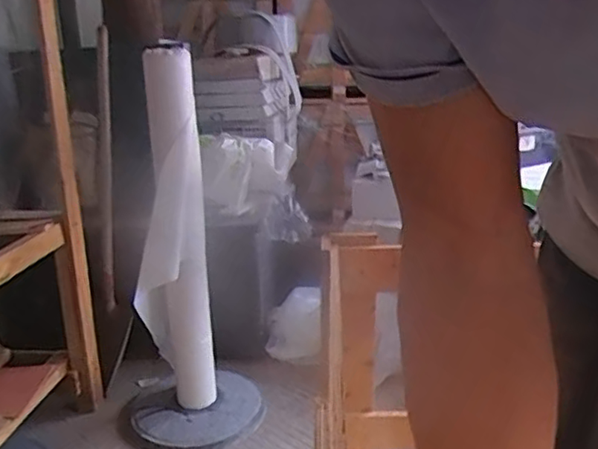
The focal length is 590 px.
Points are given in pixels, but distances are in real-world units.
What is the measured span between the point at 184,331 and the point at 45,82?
2.736 ft

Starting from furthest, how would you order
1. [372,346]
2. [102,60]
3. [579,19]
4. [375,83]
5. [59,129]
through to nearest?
[102,60] → [59,129] → [372,346] → [375,83] → [579,19]

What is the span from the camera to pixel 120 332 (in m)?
2.098

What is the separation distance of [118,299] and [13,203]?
1.733 feet

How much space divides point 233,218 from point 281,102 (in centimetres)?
102.3

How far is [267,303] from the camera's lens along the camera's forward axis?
91.20 inches

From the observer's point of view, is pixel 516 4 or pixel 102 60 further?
pixel 102 60

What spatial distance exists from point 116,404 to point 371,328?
141.8 centimetres

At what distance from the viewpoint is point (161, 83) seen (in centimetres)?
154.1

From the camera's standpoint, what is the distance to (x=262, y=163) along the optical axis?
232.1 centimetres

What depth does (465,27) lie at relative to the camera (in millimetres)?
263

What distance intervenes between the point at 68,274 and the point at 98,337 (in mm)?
296

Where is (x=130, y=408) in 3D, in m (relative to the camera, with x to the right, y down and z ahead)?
(-0.534, 0.583, 1.875)

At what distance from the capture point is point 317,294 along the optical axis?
7.707 feet

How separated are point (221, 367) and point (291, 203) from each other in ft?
2.456

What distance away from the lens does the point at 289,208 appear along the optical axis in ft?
8.030

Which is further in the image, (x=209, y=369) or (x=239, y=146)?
(x=239, y=146)

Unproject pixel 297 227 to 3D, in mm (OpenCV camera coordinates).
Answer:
(-8, 14, 2467)

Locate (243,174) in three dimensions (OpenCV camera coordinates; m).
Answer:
(-0.206, -0.187, 2.201)

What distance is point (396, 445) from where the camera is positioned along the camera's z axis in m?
1.056

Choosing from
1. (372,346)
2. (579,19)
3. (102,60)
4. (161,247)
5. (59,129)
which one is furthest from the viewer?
(102,60)

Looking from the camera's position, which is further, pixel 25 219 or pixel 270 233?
pixel 270 233

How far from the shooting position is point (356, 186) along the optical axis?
2.644 metres
